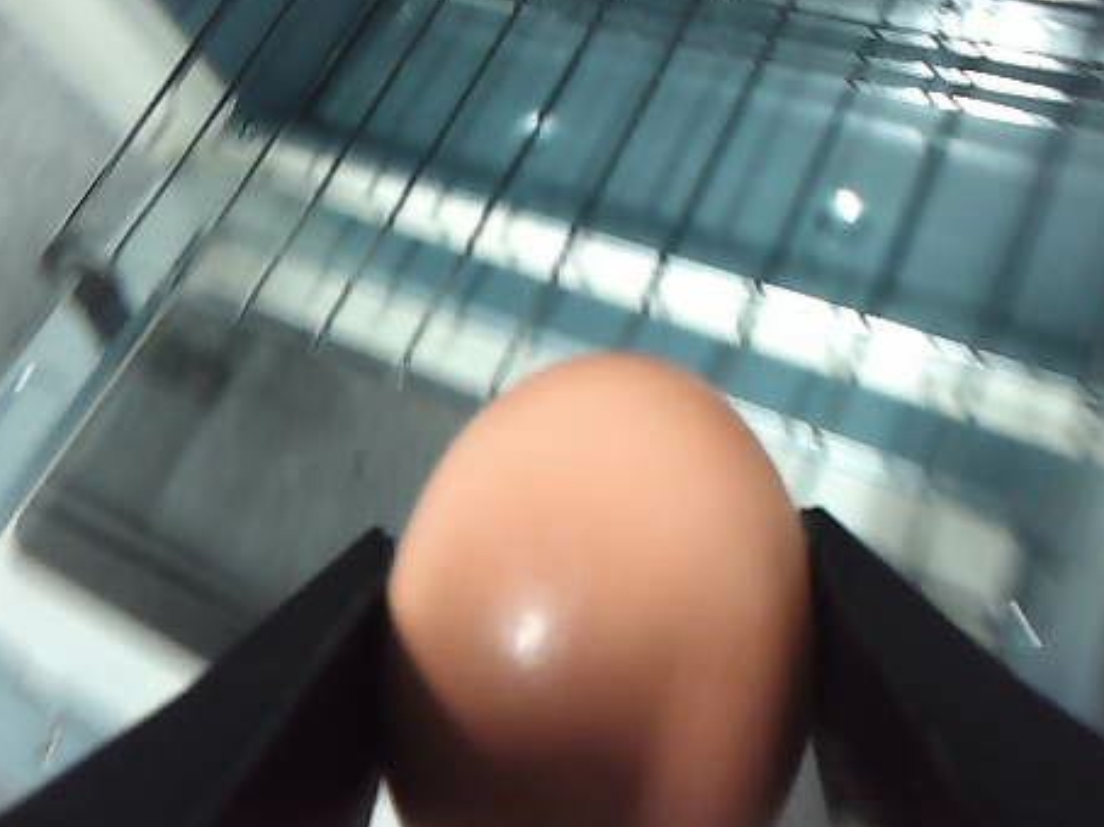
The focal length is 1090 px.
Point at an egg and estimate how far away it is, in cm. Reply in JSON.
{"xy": [596, 682], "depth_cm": 9.0}
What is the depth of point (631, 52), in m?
0.35
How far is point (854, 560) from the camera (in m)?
0.11
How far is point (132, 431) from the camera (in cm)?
34.7
